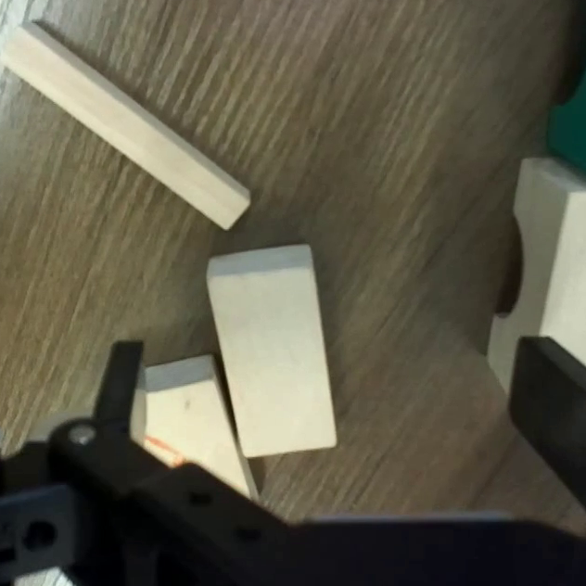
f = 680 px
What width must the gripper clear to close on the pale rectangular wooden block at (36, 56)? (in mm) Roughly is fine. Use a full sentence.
Measured across, the pale rectangular wooden block at (36, 56) comes to 12 mm.
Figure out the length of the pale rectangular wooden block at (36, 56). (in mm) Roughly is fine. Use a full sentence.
Based on the photo, the length of the pale rectangular wooden block at (36, 56) is estimated at 68 mm.
